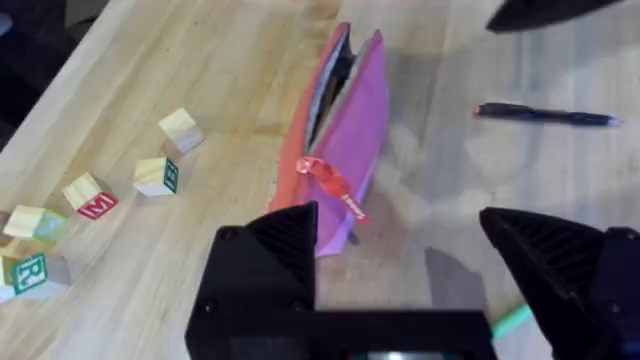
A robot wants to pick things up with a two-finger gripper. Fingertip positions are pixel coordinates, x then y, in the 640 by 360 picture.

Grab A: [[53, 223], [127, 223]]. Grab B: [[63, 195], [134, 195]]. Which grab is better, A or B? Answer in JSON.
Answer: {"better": "B", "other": "slips"}

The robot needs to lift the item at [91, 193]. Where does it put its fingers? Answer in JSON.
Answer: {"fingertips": [[74, 216], [119, 183]]}

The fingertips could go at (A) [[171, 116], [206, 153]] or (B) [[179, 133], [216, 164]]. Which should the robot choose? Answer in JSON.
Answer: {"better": "A", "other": "finger_hits_object"}

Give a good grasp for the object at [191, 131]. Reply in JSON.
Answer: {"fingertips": [[165, 149], [205, 122]]}

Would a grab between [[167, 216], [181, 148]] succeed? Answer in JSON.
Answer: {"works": false, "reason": "blocked"}

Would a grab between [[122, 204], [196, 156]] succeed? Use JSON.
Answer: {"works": true}

